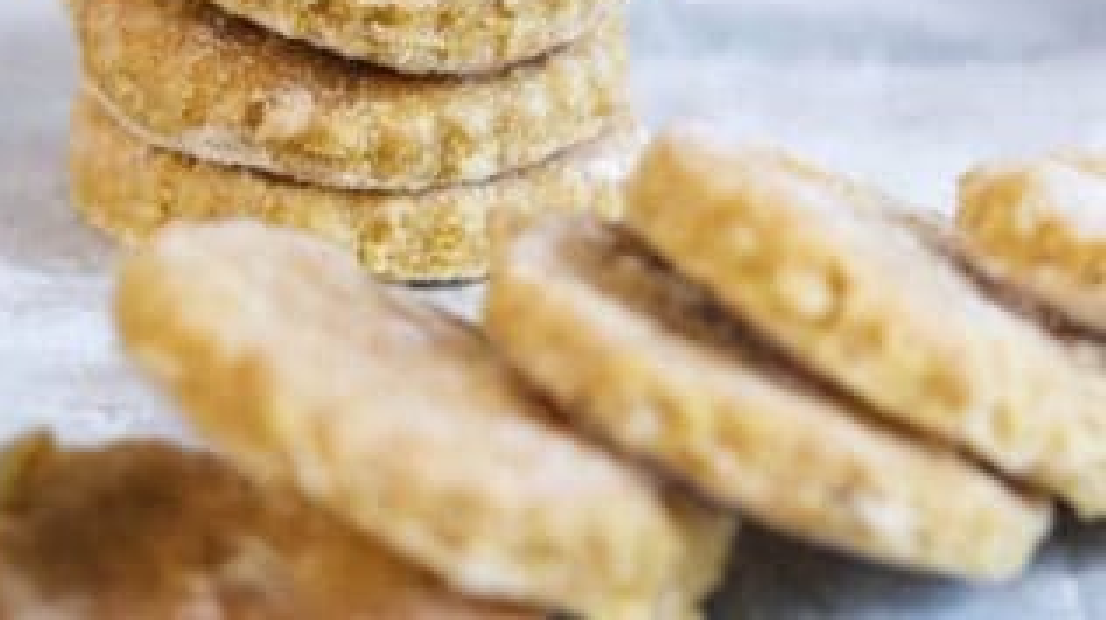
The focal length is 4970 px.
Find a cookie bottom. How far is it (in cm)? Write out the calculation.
Location: (337, 215)
Endpoints: (71, 180), (617, 208)
Apparent size = sqrt((617 - 71)^2 + (208 - 180)^2) = 547 px
True size: about 5.3 cm
Distance from the camera = focal length * true size / apparent size = 4970 * 5.3 / 547 = 48.2 cm
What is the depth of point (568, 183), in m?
0.487
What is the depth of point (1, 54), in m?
0.534
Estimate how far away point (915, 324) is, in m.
0.412
